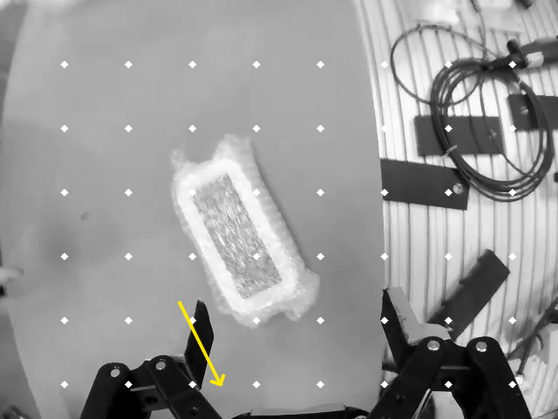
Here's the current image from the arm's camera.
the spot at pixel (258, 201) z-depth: 26.5 centimeters
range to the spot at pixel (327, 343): 32.5 centimeters
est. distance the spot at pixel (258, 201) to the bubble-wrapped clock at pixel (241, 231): 3.0 centimeters
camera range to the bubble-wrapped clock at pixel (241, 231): 27.0 centimeters
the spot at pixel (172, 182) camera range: 33.0 centimeters
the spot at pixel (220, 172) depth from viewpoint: 26.8 centimeters
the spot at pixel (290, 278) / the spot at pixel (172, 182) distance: 17.0 centimeters
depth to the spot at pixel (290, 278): 26.9 centimeters
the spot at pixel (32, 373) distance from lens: 37.1 centimeters
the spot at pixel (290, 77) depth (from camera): 31.3 centimeters
